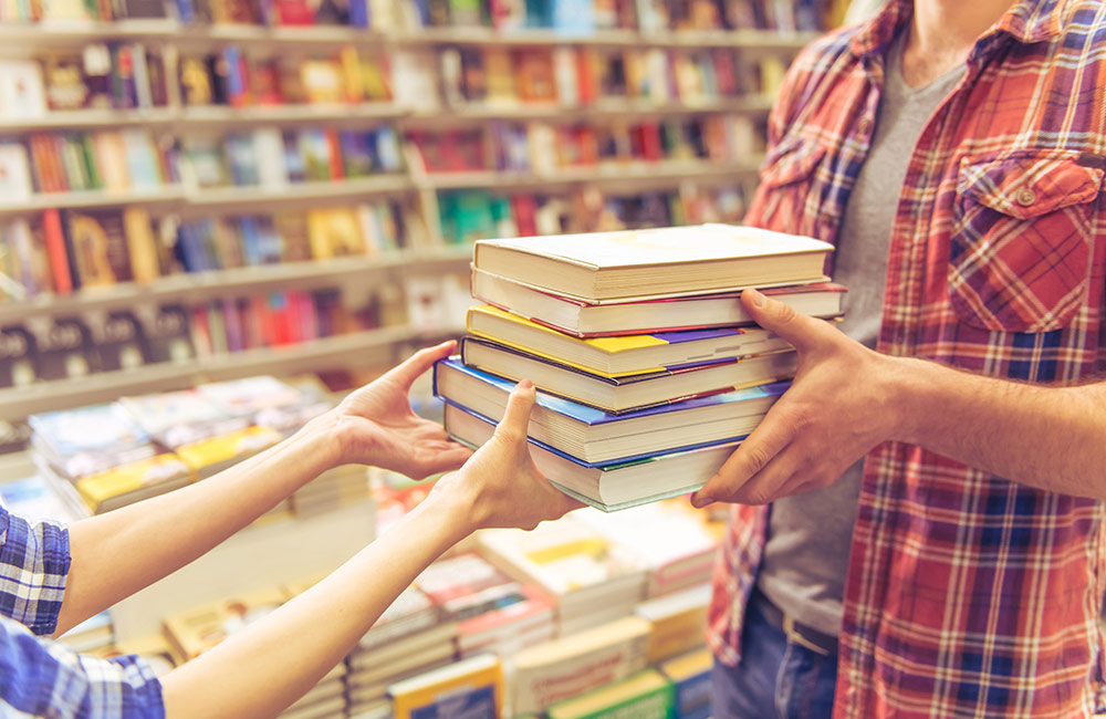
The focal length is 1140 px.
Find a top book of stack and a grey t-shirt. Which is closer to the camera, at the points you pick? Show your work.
Top book of stack: pixel (655, 261), depth ≈ 71.1 cm
Grey t-shirt: pixel (863, 270), depth ≈ 90.6 cm
Compare the depths: 71.1 < 90.6
Closer: top book of stack
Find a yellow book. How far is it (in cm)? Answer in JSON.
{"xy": [623, 346], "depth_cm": 69.7}
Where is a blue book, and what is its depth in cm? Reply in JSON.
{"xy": [606, 427], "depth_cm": 70.7}
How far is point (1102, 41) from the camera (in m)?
0.791
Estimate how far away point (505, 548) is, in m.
1.268
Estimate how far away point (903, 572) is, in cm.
85.3
